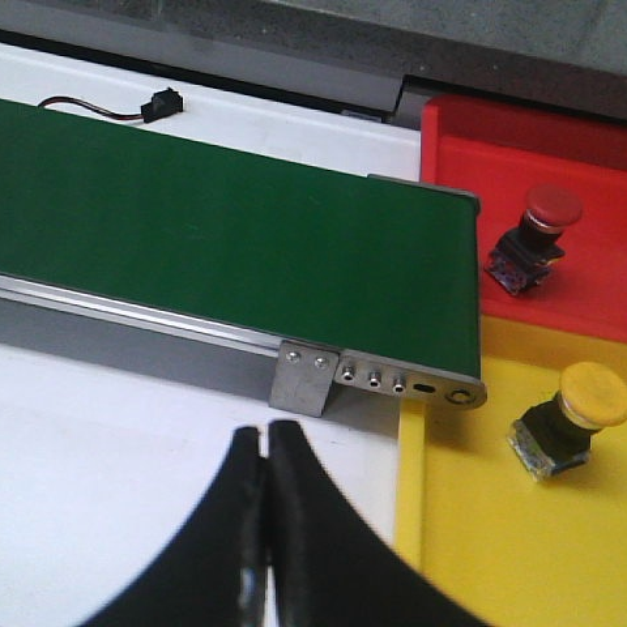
If this image were spun half a turn, would the gripper appear right of the yellow button near (597, 401)? Answer: yes
Pushed sideways the short way to the frame's border, which border does the yellow button near (597, 401) hit, right or left? Answer: right
